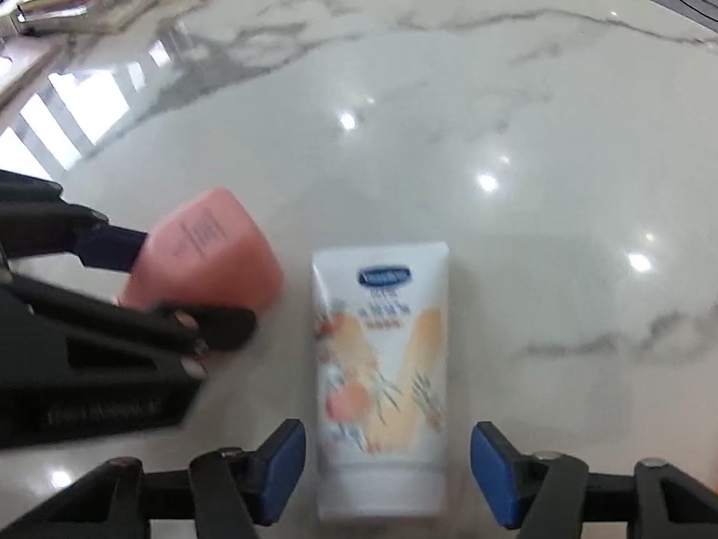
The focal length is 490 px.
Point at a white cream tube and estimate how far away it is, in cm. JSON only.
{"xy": [381, 302], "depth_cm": 16.2}
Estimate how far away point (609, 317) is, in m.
0.195
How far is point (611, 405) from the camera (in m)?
0.179
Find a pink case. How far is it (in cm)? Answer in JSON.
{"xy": [207, 255], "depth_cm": 17.0}
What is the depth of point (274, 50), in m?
0.291
